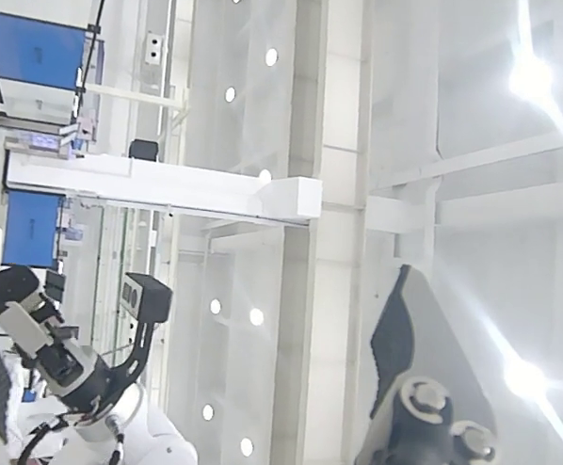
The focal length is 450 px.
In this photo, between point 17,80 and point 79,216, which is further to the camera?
point 79,216

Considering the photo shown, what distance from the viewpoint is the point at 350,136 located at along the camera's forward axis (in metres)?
5.472

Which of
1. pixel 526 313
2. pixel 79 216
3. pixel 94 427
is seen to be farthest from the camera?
pixel 79 216

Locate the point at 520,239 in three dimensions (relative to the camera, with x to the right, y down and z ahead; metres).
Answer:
(1.911, 0.064, 4.124)

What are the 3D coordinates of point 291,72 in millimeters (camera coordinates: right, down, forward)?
(111, -2003, 5836)

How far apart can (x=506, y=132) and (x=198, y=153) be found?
4.092m

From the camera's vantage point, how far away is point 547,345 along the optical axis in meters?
3.846

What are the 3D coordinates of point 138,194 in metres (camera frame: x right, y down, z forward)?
(-1.854, -0.515, 5.761)

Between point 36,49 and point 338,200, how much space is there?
3.603 metres

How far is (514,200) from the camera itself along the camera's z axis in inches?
164.60

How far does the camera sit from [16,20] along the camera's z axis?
356.8cm

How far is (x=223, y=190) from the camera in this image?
588.6 centimetres

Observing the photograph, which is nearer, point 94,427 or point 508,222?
point 94,427

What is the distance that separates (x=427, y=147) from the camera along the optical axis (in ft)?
15.990

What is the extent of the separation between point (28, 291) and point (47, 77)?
516.6cm

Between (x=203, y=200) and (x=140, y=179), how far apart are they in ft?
2.945

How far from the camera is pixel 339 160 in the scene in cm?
543.2

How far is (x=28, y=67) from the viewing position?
14.297ft

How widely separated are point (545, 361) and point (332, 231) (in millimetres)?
2338

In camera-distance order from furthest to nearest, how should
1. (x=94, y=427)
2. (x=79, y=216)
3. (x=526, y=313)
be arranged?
1. (x=79, y=216)
2. (x=526, y=313)
3. (x=94, y=427)

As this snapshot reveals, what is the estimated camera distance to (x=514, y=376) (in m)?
4.003

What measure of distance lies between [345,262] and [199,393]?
302.9 centimetres

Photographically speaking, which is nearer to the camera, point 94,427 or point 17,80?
point 94,427
